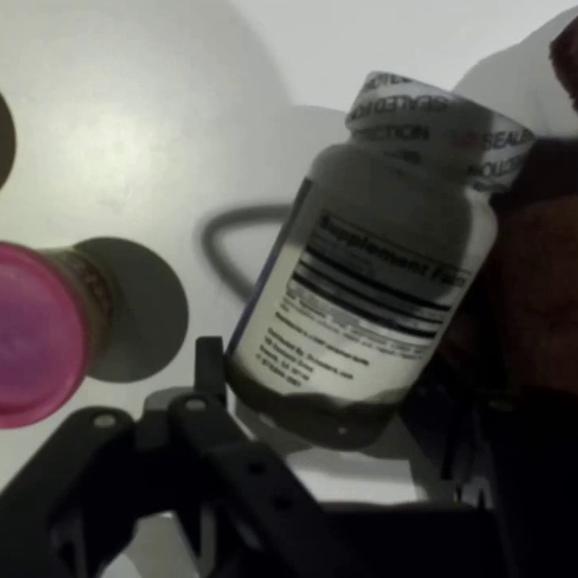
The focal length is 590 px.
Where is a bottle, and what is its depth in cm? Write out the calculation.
Location: (386, 238)
Edge pixels: (289, 429), (456, 96)
Apparent size = sqrt((456 - 289)**2 + (429 - 96)**2) = 373 px
Real size ~ 8.1 cm
Depth = focal length * real size / apparent size = 590 * 8.1 / 373 = 12.8 cm
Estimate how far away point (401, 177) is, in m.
0.124
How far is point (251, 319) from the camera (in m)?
0.143
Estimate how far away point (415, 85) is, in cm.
12.5
